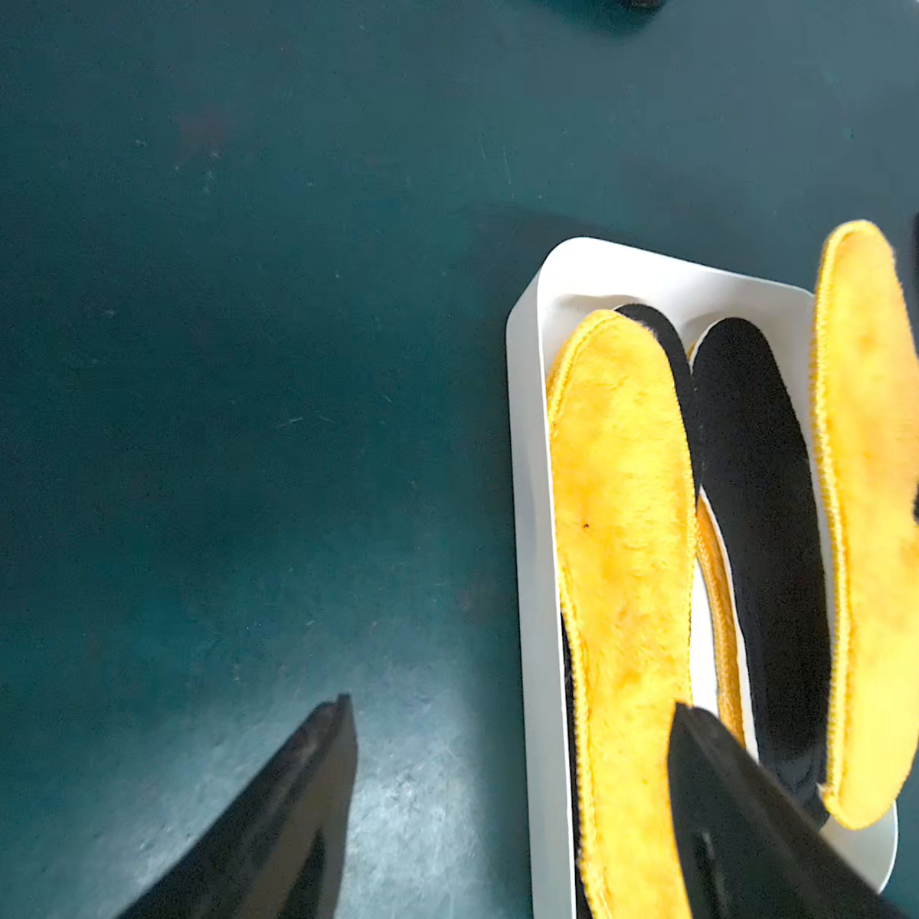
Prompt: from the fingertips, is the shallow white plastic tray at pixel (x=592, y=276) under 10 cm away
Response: No

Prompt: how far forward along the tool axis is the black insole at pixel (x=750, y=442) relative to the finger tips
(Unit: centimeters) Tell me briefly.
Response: Around 16.2 cm forward.

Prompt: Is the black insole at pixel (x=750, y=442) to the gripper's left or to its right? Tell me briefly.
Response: Right, no doubt.

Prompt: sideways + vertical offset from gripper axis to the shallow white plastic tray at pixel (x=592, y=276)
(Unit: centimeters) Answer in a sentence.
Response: It's 3.2 cm right and 5.0 cm up in the gripper's frame.

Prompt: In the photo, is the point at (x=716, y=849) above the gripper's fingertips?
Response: No.

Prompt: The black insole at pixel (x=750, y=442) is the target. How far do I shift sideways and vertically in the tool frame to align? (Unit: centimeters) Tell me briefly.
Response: Move 11.3 cm right and 2.3 cm down.

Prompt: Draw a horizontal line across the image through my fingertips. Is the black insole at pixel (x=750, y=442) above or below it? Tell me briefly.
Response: In the image, the black insole at pixel (x=750, y=442) is above the fingertips.

